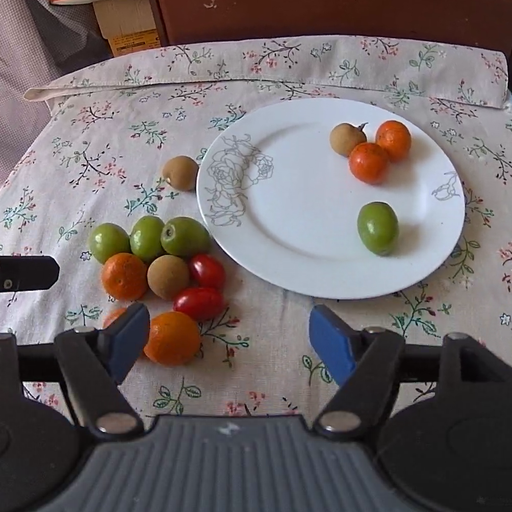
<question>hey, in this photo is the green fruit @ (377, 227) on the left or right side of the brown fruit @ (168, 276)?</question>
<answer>right</answer>
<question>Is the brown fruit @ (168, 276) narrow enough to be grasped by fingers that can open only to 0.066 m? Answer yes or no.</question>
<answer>yes</answer>
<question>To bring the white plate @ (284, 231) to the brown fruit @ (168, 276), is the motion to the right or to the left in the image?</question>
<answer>left</answer>
